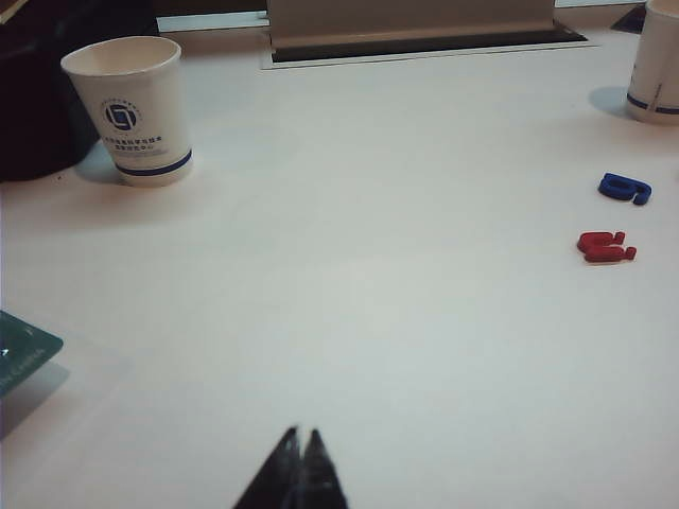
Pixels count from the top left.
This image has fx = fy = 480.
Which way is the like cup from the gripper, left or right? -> Left, that's it.
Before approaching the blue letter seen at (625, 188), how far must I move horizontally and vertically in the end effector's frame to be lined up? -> To line the gripper up with the blue letter seen at (625, 188) in its own frame, it should move 19.8 cm to the right and 4.2 cm down.
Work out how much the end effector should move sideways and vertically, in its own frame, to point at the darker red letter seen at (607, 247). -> The gripper should go 15.9 cm to the right and 5.4 cm down.
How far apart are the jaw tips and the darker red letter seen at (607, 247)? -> 25.1 cm from the fingertips.
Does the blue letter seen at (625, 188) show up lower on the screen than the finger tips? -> No.
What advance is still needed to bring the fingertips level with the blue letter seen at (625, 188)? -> 25.3 cm more.
